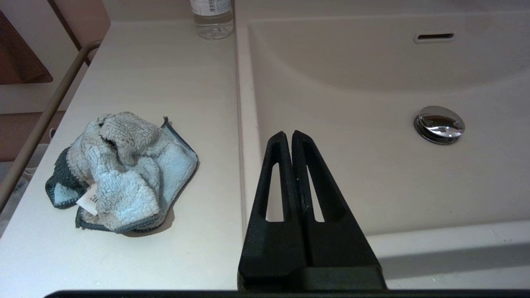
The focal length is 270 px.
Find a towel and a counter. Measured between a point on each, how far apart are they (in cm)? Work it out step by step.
Towel: pixel (122, 171), depth: about 24.2 cm
Counter: pixel (165, 82), depth: about 39.1 cm
Gap across the image: about 12.1 cm
Depth gap = 39.1 - 24.2 = 14.9 cm
Total distance = sqrt(gap across the image^2 + depth gap^2) = sqrt(12.1^2 + 14.9^2) = 19.2 cm
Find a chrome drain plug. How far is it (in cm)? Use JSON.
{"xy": [439, 124], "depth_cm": 38.7}
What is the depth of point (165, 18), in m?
0.491
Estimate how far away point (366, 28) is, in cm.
41.1
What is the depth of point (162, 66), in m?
0.414
